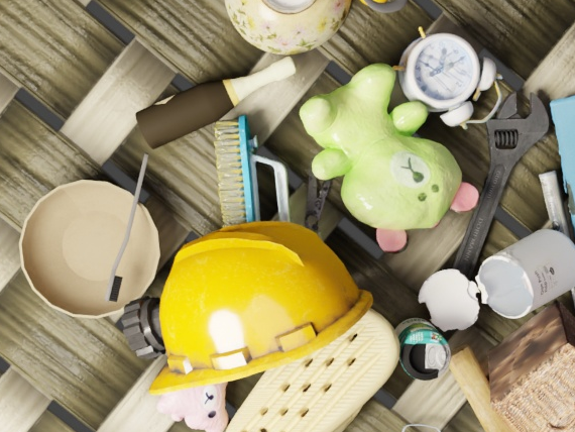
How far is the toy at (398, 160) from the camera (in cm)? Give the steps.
Edges: (309, 98), (402, 249)
Physical span parallel to the image plane ≈ 19.6 cm
Apparent span = sqrt((402 - 309)^2 + (249 - 98)^2) = 177 px
Focal length ≈ 930 px
Distance = focal length * physical span / apparent span = 930 * 19.6 / 177 = 103.0 cm
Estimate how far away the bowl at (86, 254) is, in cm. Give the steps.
Edges: (18, 248), (161, 248)
Physical span parallel to the image plane ≈ 15.9 cm
Apparent span = 161 - 18 = 143 px
Distance = focal length * physical span / apparent span = 930 * 15.9 / 143 = 103.4 cm
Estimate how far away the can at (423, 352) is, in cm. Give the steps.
Edges: (423, 318), (423, 380)
Physical span parallel to the image plane ≈ 6.9 cm
Apparent span = 380 - 318 = 62 px
Distance = focal length * physical span / apparent span = 930 * 6.9 / 62 = 103.5 cm
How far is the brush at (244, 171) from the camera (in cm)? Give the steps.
Edges: (242, 115), (251, 222)
Physical span parallel to the image plane ≈ 12.0 cm
Apparent span = sqrt((251 - 242)^2 + (222 - 115)^2) = 107 px
Distance = focal length * physical span / apparent span = 930 * 12.0 / 107 = 104.3 cm
